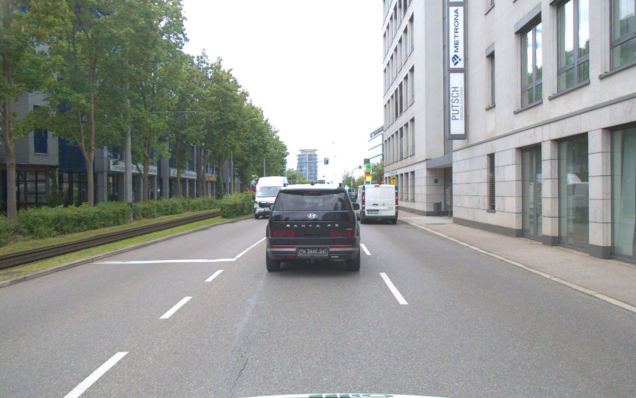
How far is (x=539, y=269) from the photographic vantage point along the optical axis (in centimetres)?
1060

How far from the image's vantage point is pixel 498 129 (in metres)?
19.1

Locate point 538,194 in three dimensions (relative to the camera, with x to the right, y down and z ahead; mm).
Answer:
(6488, -36, 16114)

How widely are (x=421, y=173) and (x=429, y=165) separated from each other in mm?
2691

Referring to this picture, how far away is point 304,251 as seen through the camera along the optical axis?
9648 mm

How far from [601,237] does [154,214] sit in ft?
86.3

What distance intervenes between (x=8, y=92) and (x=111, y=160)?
69.5 feet

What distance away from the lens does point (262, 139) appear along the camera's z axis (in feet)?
245

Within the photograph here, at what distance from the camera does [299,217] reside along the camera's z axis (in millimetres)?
9529

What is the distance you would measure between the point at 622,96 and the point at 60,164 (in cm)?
3258

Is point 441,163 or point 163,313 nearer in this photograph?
point 163,313

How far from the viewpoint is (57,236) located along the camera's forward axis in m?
20.7

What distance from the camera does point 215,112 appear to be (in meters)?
50.4

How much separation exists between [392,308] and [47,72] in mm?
18433

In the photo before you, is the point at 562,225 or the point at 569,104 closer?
the point at 569,104

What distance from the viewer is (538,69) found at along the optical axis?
16.2 metres

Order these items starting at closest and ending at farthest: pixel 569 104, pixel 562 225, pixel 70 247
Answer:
pixel 569 104 < pixel 562 225 < pixel 70 247

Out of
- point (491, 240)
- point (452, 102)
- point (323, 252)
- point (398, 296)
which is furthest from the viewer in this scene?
point (452, 102)

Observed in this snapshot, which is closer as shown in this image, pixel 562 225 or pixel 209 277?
pixel 209 277

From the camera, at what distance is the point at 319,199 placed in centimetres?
958

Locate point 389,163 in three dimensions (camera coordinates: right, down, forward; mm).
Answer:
(6422, -3015, 52236)

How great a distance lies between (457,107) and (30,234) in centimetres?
1753

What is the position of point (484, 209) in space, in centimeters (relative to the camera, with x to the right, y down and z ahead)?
(630, 52, 2088)
